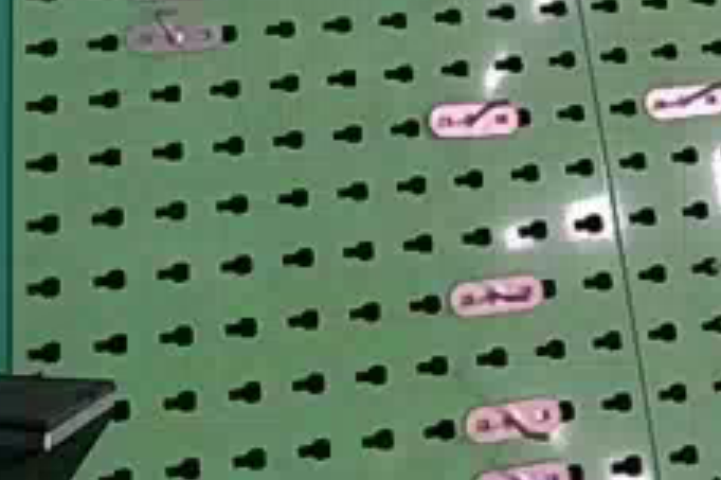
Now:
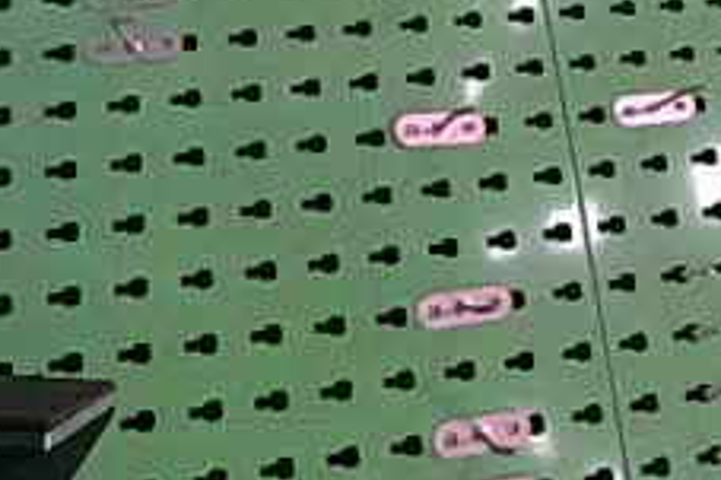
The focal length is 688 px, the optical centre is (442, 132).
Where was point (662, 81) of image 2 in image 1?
[693, 74]
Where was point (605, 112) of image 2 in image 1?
[636, 105]
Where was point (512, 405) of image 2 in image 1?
[543, 392]
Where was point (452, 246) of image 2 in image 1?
[484, 235]
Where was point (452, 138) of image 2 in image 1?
[485, 129]
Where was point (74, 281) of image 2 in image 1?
[118, 265]
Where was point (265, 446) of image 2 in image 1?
[302, 427]
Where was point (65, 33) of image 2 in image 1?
[108, 23]
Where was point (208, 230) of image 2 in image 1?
[247, 217]
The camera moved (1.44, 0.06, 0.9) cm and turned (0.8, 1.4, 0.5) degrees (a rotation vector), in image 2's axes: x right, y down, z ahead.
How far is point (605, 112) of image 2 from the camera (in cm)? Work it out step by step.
In image 1: (636, 105)
Lens distortion: small
With the camera's turn undone = (636, 105) rotated by (-0.8, -1.4, -0.5) degrees = (618, 113)
Disparity in x = 618 - 605 = 13 px
Pixels from centre = 618 - 442 = 176 px
Depth = (focal length * move right - pixels from centre * move ahead) / disparity = (688 * 1.44 - 176 * 0.9) / 13 = (990.72 - 158.4) / 13 = 832.32 / 13 = 64.0 cm
